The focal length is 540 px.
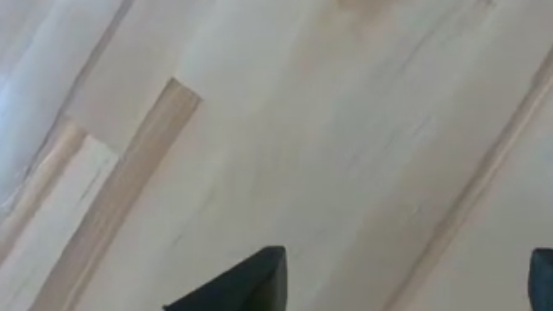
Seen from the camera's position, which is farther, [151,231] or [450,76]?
[151,231]

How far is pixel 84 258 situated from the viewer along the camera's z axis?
0.32 m

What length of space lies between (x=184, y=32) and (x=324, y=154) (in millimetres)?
104

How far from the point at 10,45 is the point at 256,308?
31.3 centimetres

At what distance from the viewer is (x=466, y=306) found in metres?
0.25

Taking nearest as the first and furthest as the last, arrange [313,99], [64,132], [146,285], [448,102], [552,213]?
[552,213]
[448,102]
[313,99]
[146,285]
[64,132]

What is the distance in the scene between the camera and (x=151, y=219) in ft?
1.00

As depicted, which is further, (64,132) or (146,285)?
(64,132)

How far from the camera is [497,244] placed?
9.59 inches

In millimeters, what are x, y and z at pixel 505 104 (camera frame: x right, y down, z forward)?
(109, -25, 247)

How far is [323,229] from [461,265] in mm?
71

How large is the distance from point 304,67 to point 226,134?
0.06m

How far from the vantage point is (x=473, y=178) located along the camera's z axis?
25.0cm

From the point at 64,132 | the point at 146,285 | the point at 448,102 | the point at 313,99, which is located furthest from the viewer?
the point at 64,132

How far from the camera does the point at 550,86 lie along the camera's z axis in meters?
0.24

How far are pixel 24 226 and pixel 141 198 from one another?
0.250ft

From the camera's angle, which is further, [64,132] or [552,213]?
[64,132]

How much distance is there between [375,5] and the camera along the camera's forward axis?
27.2 cm

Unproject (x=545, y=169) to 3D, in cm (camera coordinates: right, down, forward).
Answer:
(12.6, 0.6, 23.9)

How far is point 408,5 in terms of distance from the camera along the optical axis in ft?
0.87

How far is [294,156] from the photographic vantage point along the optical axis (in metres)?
0.28

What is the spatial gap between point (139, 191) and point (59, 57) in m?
0.09

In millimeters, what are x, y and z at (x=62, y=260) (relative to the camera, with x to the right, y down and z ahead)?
(-118, 59, 323)
